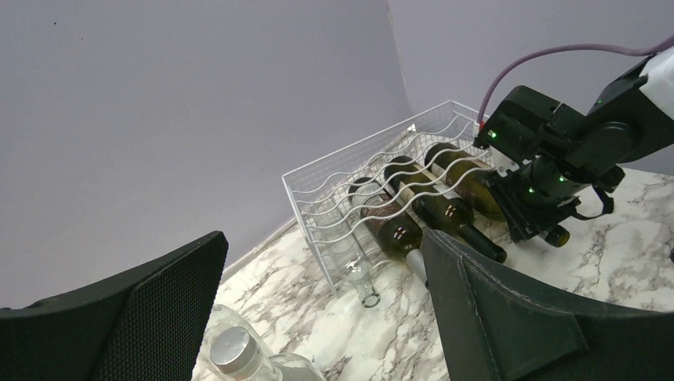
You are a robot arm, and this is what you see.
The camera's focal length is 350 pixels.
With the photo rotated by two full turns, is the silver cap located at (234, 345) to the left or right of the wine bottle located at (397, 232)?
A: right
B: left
B
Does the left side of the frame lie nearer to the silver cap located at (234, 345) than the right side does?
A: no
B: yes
B
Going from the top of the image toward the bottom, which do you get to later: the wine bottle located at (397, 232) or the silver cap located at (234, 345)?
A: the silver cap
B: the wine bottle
A
